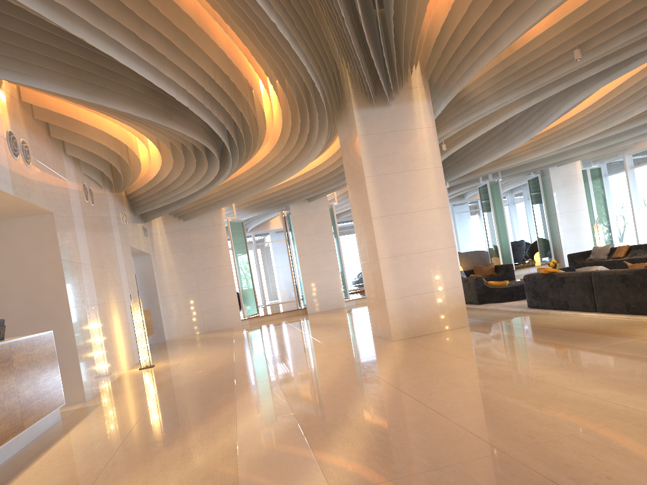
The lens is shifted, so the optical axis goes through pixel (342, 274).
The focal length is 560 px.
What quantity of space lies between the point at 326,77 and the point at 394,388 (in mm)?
4428

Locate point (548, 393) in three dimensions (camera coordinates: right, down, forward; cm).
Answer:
(155, 90, 422)

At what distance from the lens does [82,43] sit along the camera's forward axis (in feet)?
19.0

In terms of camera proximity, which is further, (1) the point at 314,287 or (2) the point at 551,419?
(1) the point at 314,287

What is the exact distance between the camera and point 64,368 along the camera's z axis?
7.54m

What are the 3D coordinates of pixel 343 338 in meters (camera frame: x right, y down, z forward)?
(0.01, 1.12, 9.88)

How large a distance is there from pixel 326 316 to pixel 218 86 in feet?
28.7

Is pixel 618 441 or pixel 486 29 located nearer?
pixel 618 441

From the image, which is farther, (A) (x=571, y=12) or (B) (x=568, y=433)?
(A) (x=571, y=12)

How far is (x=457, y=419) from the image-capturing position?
3.95m

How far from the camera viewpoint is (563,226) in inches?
773

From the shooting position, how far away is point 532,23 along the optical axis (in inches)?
243

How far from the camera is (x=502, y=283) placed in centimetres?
1142

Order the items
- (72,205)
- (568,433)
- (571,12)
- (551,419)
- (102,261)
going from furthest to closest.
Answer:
(102,261)
(72,205)
(571,12)
(551,419)
(568,433)

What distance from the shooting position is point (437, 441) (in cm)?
357

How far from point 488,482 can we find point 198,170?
10302 millimetres

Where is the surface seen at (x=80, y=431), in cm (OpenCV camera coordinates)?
(-269, 161, 576)

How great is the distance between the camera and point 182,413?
574 centimetres

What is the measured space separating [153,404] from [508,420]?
4.38 meters

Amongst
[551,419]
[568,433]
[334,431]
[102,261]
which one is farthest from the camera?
[102,261]

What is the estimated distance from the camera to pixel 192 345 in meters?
13.5

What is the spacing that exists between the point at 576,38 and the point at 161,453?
729 cm

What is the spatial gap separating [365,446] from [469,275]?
1277 cm
